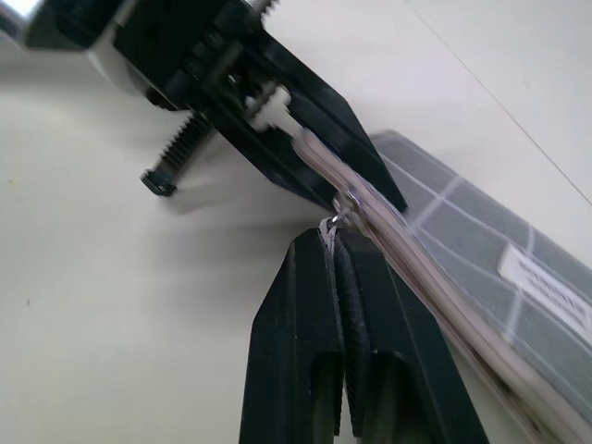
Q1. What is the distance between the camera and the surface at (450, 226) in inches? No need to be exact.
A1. 5 inches

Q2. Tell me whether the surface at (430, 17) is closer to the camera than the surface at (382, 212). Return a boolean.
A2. false

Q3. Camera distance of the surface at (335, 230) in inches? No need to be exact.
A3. 4 inches

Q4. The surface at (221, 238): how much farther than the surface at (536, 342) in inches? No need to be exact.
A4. 2 inches

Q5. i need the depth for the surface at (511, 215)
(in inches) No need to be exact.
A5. 6 inches

